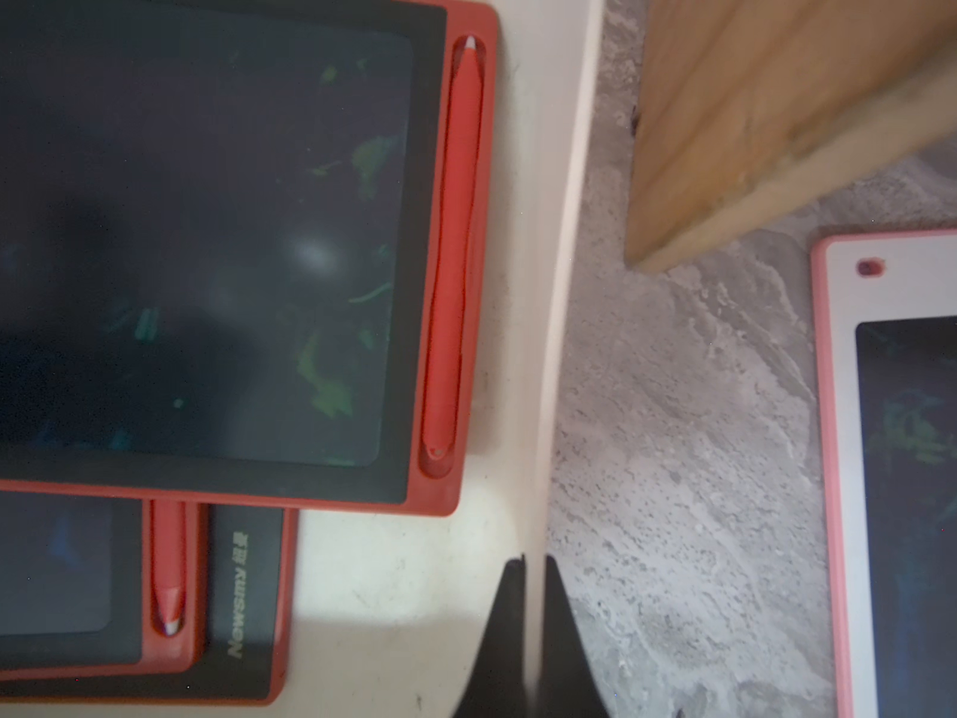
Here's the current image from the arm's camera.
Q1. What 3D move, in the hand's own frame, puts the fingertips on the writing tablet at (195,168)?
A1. Left by 9.4 cm / up by 8.1 cm / forward by 6.0 cm.

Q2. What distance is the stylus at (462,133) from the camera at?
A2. 11.7 cm.

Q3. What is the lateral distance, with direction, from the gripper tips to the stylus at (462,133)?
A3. Left by 1.9 cm.

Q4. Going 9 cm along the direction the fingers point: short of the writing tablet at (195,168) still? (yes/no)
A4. No.

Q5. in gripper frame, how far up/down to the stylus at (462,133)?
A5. Up by 8.9 cm.

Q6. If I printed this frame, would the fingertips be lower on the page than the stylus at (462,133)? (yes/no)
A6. Yes.

